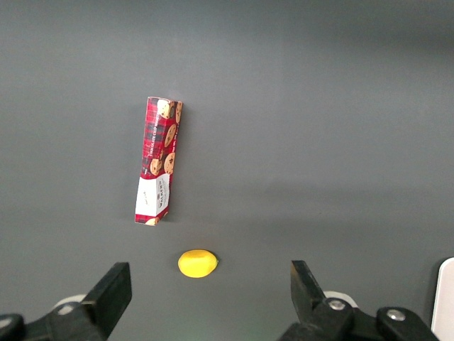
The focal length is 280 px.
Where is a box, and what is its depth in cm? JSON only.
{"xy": [163, 115], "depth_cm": 46.3}
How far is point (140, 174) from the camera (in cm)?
53.5
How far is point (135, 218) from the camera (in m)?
0.510
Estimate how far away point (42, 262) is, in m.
0.598
